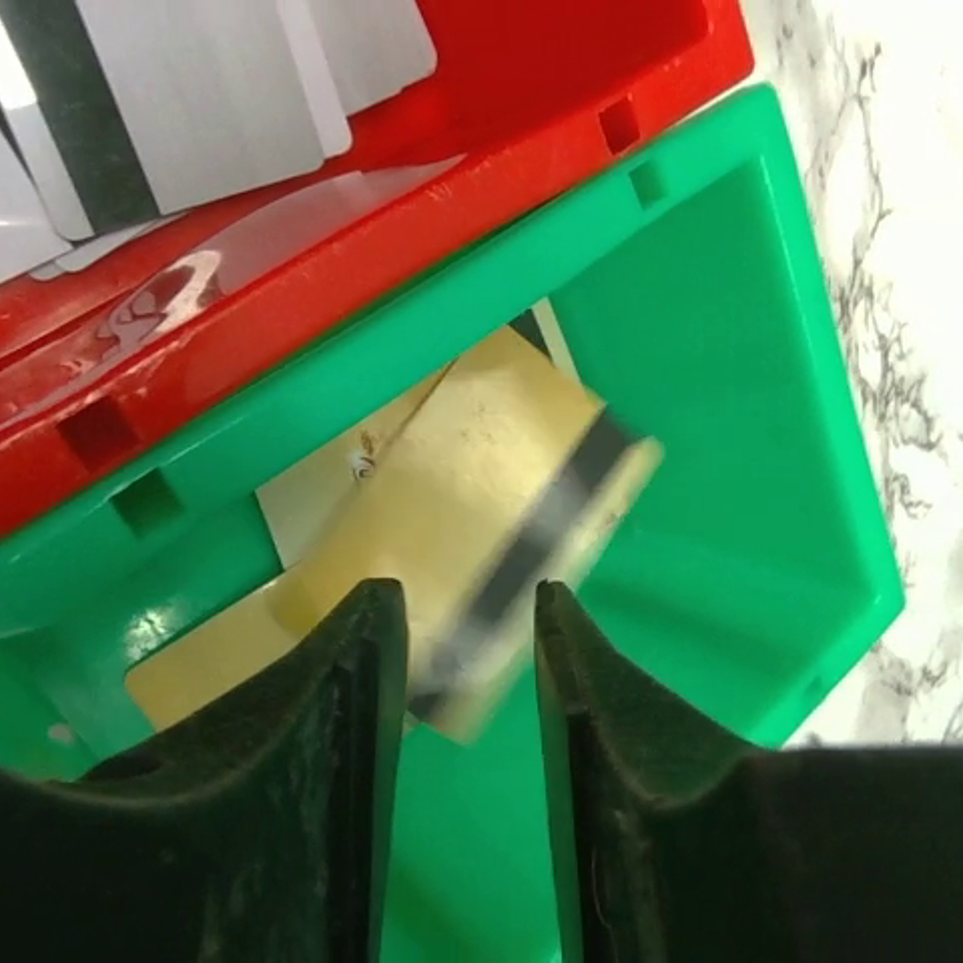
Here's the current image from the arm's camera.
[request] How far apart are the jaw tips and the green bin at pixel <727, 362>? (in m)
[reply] 0.078 m
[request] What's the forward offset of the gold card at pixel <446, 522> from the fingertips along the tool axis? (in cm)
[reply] 2.1 cm
